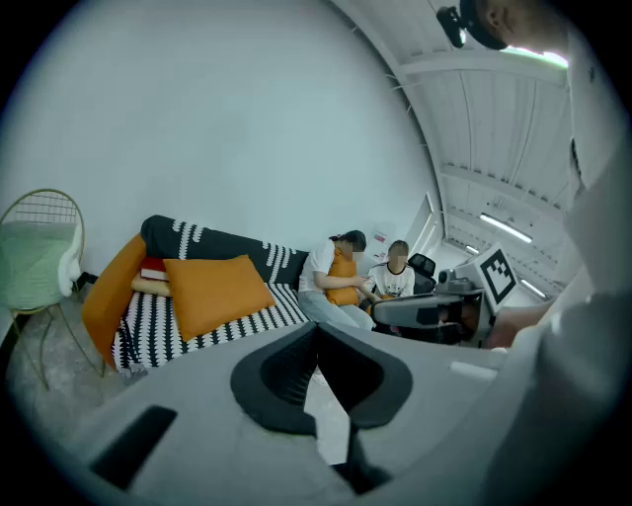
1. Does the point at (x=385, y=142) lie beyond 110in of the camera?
no
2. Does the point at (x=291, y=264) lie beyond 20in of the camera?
yes
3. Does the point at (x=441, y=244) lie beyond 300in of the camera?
no
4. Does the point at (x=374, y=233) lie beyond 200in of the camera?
no
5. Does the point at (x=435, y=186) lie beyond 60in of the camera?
yes
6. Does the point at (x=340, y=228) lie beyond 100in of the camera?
no
